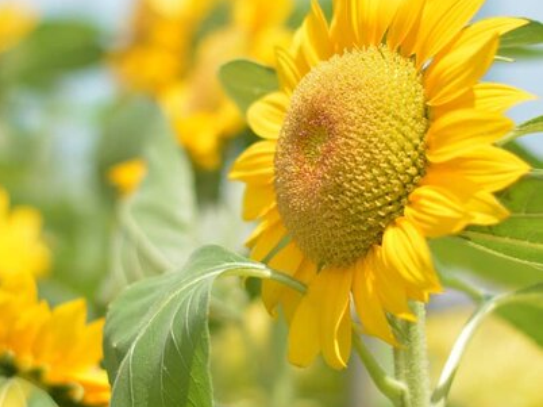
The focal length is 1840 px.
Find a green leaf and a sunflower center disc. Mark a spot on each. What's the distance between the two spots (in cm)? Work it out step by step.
Green leaf: pixel (164, 354), depth ≈ 65.2 cm
Sunflower center disc: pixel (350, 152), depth ≈ 67.7 cm
Gap across the image ≈ 9.9 cm
Depth gap = 67.7 - 65.2 = 2.5 cm
Distance = sqrt(gap across the image^2 + depth gap^2) = sqrt(9.9^2 + 2.5^2) = 10.2 cm
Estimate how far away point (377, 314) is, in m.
0.64
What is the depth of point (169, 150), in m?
0.93
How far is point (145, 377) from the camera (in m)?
0.65
